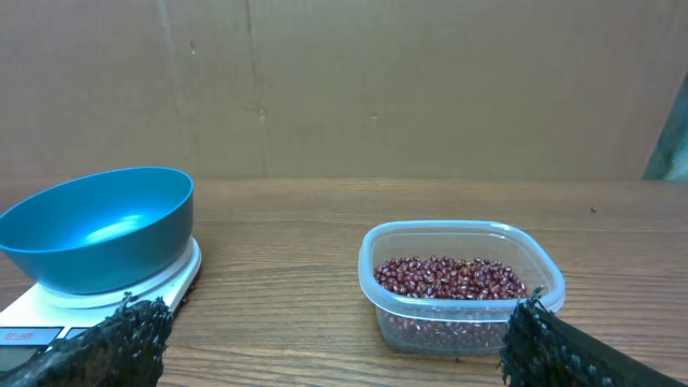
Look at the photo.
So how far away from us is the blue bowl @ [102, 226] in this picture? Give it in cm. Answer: Approximately 40.0cm.
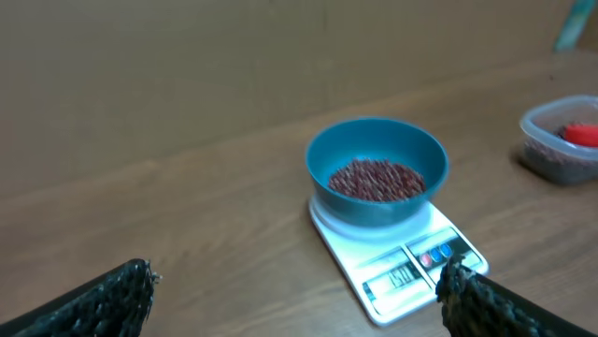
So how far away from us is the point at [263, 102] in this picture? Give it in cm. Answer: Approximately 61.0cm.
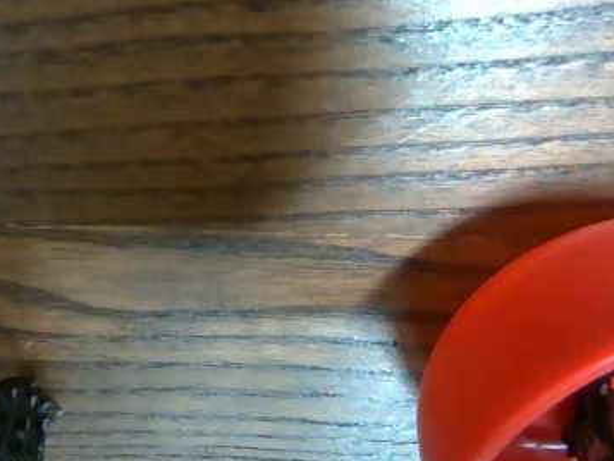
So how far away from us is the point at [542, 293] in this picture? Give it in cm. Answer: Approximately 7.6cm.
